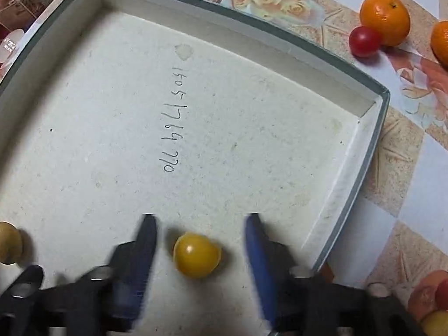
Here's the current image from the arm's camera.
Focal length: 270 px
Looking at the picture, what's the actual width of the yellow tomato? Probably around 2.3 cm.
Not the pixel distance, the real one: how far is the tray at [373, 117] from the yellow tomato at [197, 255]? My estimate is 11.0 cm.
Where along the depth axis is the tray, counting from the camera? Maybe 11.6 cm.
